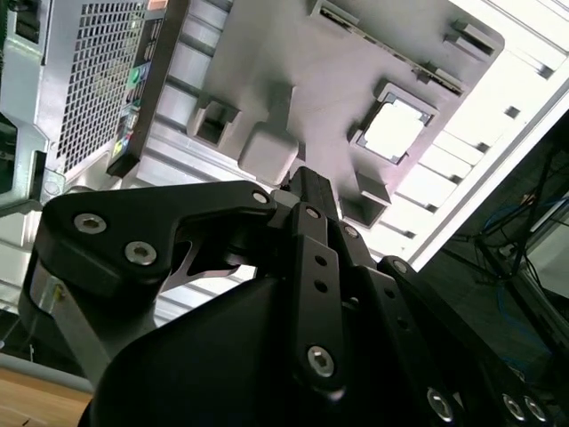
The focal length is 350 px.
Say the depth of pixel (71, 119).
20.9cm

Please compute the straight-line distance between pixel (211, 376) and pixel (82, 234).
3.9cm

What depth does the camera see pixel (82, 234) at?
7.2cm

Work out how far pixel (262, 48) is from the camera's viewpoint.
30.3cm

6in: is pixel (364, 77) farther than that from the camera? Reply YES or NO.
YES

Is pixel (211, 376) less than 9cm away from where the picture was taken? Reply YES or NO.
YES

